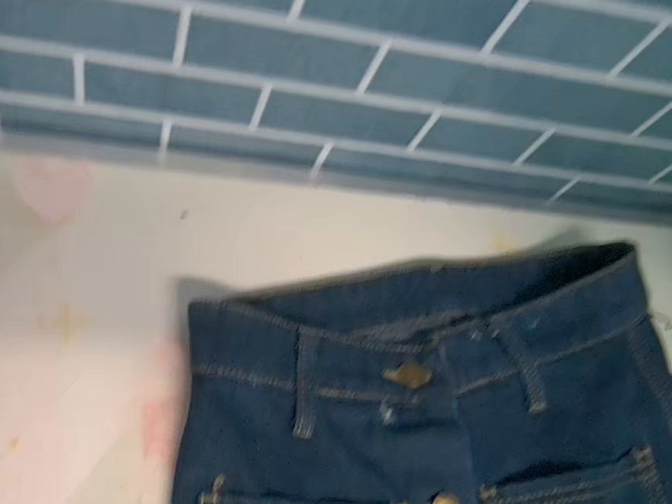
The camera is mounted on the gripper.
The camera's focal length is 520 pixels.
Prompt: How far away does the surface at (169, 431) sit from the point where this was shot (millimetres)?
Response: 280 millimetres

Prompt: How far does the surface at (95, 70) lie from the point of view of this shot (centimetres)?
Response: 32.6 centimetres

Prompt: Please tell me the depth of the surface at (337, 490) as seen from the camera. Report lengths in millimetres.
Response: 301 millimetres

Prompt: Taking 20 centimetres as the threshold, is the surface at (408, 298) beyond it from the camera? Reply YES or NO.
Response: YES

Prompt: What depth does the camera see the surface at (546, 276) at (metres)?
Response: 0.437 metres

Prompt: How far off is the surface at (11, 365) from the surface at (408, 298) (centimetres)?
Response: 26.7 centimetres

